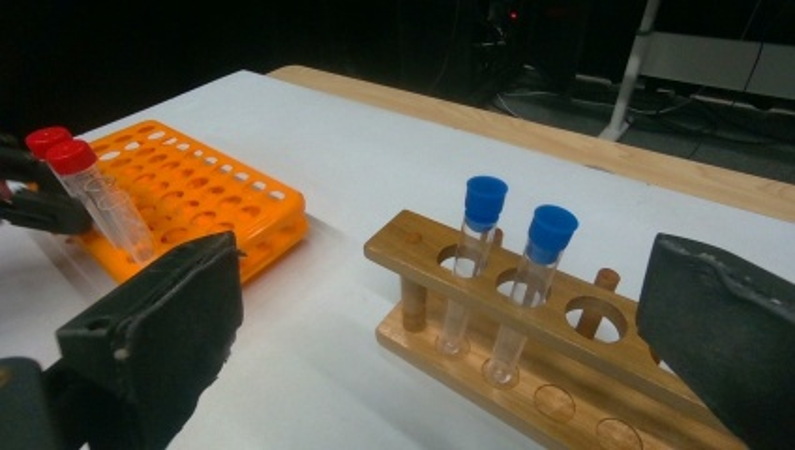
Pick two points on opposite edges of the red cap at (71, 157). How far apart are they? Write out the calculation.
Physical span ≈ 1.8 cm
Edges: (67, 141), (75, 172)
Span in the image = √((75 − 67)² + (172 − 141)²) = 32 px
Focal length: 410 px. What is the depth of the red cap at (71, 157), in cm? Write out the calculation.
Depth = focal length × physical span ÷ span in the image = 410 × 1.8 ÷ 32 = 23.1 cm
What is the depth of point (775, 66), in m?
1.267
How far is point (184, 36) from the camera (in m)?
1.163
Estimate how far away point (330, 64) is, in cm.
168.4
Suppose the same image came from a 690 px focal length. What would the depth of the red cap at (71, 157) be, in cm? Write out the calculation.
Depth = focal length × physical span ÷ span in the image = 690 × 1.8 ÷ 32 = 38.8 cm
